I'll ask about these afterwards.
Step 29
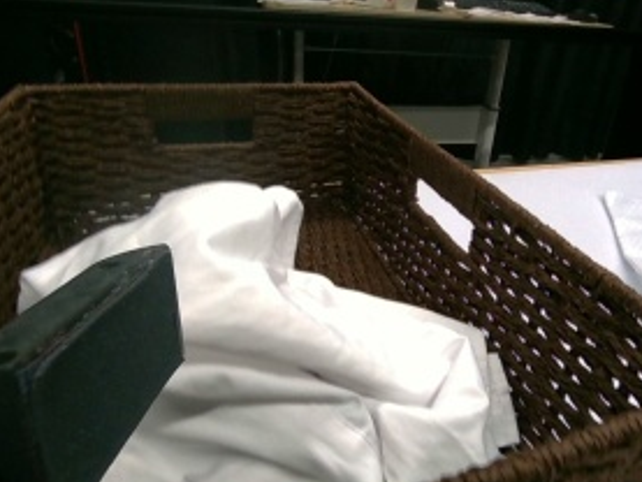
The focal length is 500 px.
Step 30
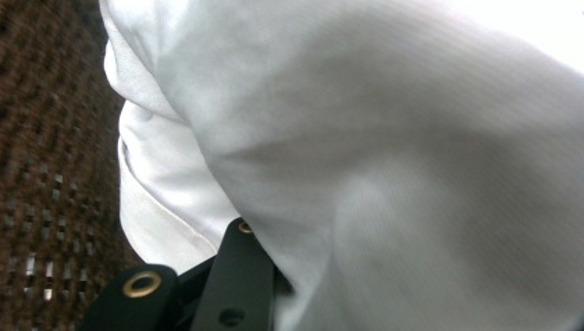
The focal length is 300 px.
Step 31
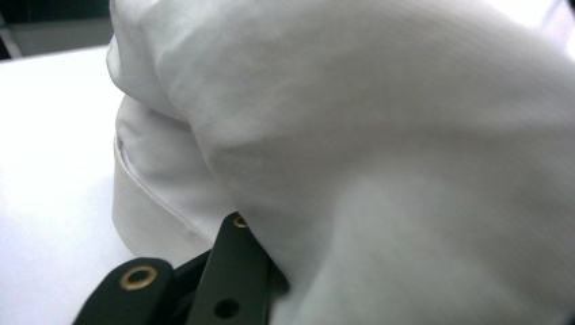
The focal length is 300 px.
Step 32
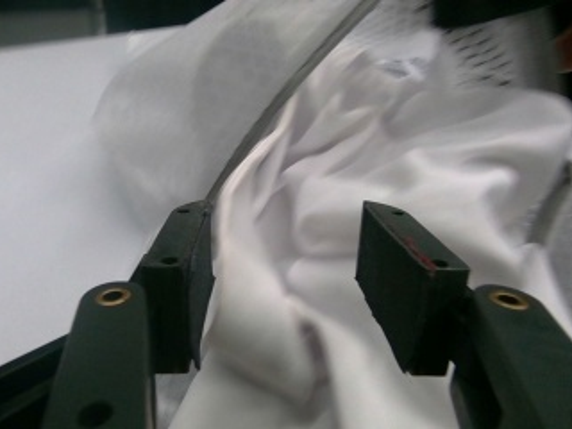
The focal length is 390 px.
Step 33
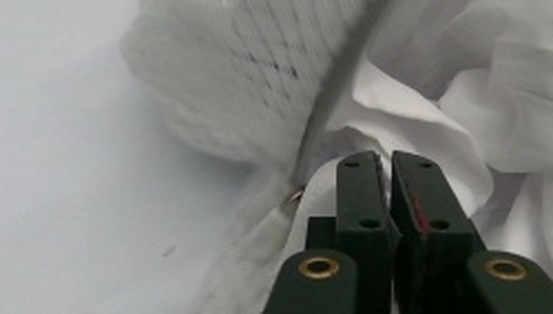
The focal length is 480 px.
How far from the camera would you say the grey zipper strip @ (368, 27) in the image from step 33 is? 4.0 inches or so.
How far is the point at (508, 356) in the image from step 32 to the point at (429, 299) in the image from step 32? Just about 0.7 inches.
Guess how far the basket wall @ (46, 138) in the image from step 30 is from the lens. Looks like 6.5 inches.
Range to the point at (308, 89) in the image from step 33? It's about 4.7 inches away.
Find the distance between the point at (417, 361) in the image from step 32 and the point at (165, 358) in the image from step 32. Around 2.0 inches, point to point.
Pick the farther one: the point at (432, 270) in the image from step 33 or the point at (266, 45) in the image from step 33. The point at (266, 45) in the image from step 33, I'd say.
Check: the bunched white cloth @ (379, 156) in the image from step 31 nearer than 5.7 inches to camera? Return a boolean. True
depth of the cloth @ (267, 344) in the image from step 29 It's about 7.7 inches away.
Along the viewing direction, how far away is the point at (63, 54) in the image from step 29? About 68.7 inches from the camera.
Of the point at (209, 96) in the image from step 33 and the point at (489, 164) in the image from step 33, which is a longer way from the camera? My answer is the point at (209, 96) in the image from step 33.
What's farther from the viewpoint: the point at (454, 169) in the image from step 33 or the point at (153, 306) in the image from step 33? The farther one is the point at (153, 306) in the image from step 33.
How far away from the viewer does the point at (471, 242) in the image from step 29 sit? Roughly 10.9 inches from the viewpoint.
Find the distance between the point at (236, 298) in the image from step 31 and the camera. Estimated at 2.5 inches.
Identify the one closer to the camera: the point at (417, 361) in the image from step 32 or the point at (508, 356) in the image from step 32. The point at (508, 356) in the image from step 32, by the look of it.
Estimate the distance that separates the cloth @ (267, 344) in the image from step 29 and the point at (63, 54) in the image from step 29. My estimate is 73.7 inches.
